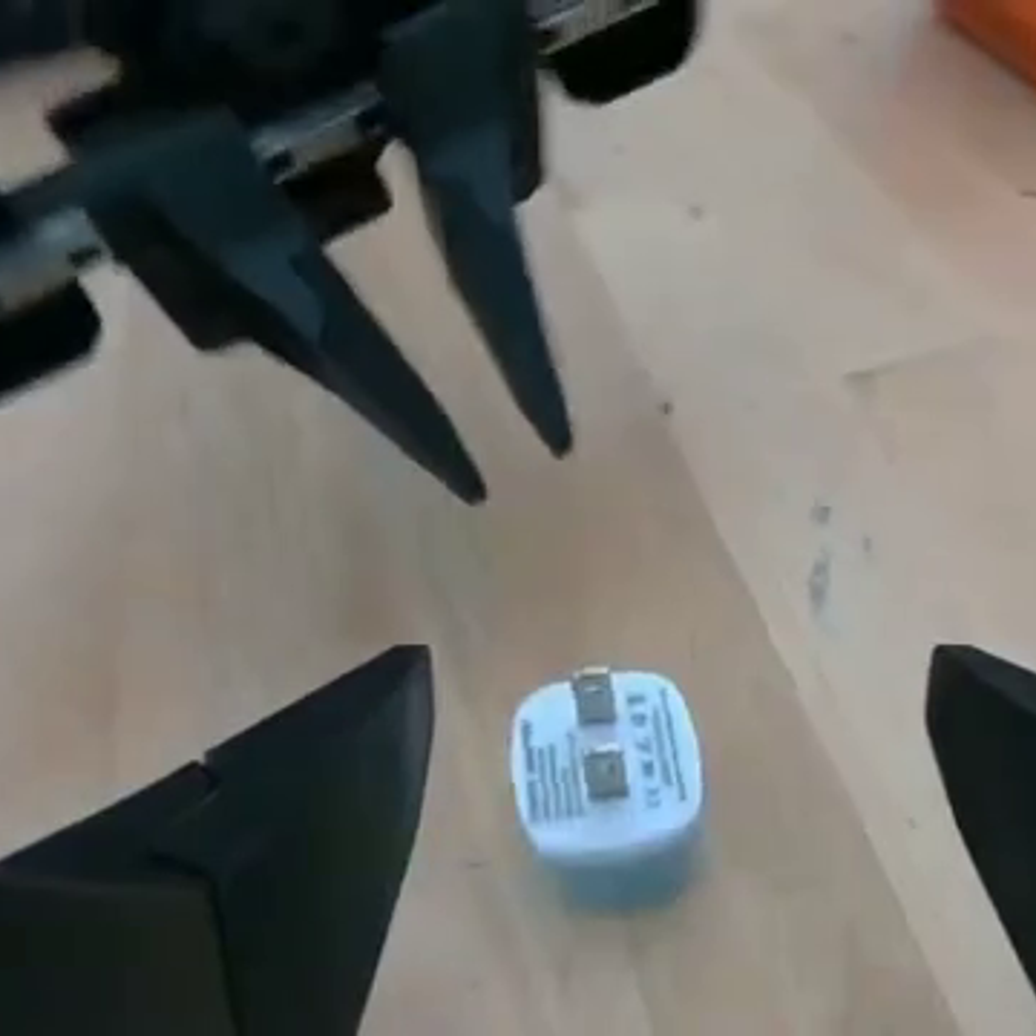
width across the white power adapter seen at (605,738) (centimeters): 2.8
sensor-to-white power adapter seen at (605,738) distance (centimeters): 14.8
